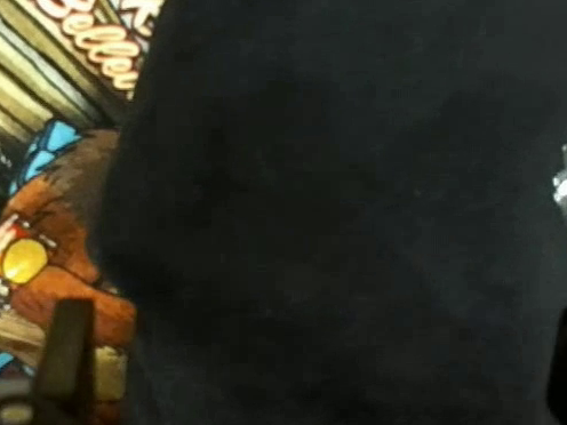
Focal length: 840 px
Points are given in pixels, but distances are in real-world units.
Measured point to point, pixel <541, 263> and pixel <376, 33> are 2.6 inches apart.
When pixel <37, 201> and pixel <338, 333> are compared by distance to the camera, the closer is pixel <338, 333>.
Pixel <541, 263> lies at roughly 7.8 inches from the camera.
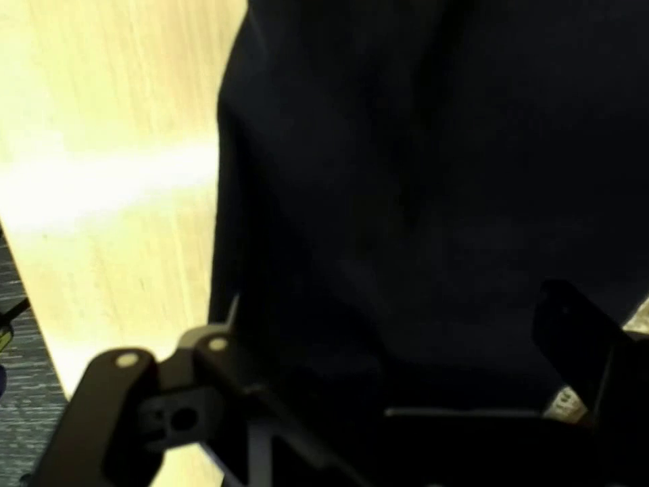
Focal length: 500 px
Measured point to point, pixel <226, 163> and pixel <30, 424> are 92.3 inches apart.
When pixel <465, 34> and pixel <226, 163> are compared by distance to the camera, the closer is pixel <465, 34>.
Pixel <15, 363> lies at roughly 73.7 inches from the camera.
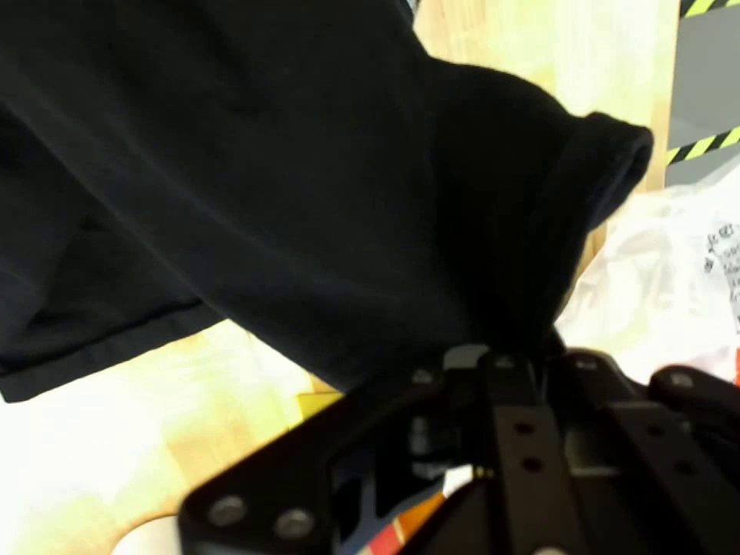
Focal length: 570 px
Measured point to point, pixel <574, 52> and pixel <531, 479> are 13.8 inches apart.
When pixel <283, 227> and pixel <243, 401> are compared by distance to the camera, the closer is pixel <283, 227>.
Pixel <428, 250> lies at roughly 6.8 inches from the camera.
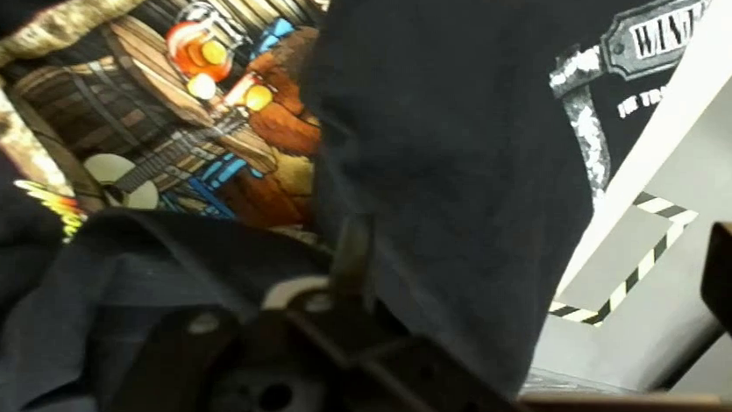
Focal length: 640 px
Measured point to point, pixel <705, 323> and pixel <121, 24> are 99.9 inches apart.
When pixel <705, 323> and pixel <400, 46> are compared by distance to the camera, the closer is pixel <400, 46>.
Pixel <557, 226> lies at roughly 10.8 inches from the camera.
